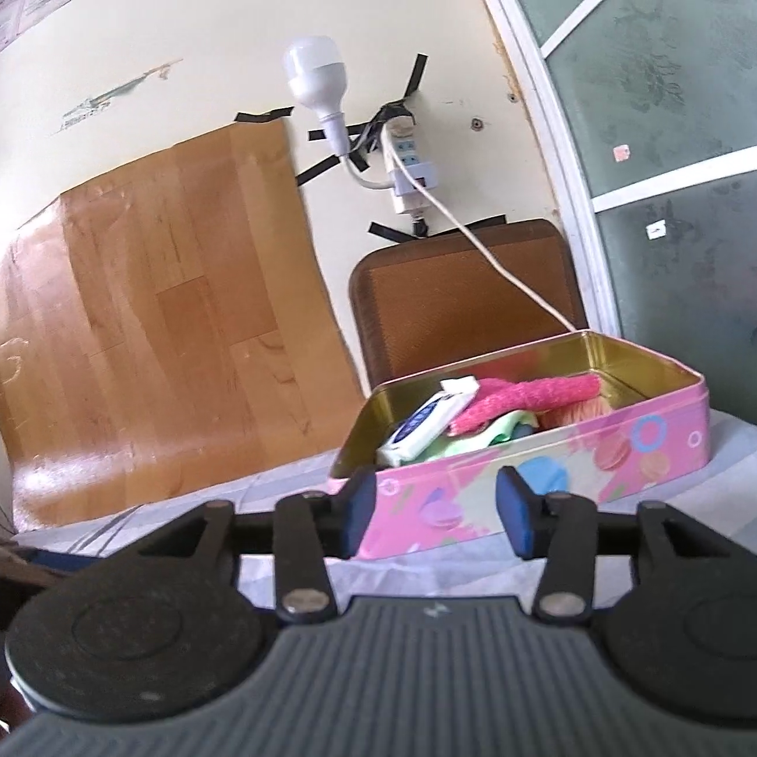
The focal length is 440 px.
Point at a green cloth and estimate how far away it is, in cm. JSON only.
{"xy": [503, 421], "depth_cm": 36.6}
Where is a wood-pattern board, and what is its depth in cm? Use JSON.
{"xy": [163, 348], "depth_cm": 60.8}
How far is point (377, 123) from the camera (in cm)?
58.0
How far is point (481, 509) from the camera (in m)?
0.298
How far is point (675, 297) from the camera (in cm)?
50.3
